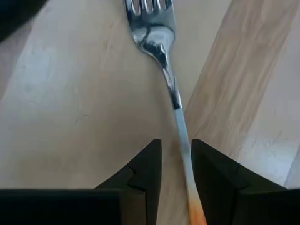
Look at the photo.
Operator: If I wanted my jaws lined up with the fork @ (164, 68), how far would I slide sideways?
Robot: Left: 0.7 centimetres.
Operator: Determine the vertical component, in the gripper camera image, of the fork @ (164, 68)'s offset from the gripper's pointing line.
Robot: Up: 4.1 centimetres.
Operator: With 3 centimetres more along my pointing direction, would I still be short of the fork @ (164, 68)? Reply YES or NO.
Robot: NO.
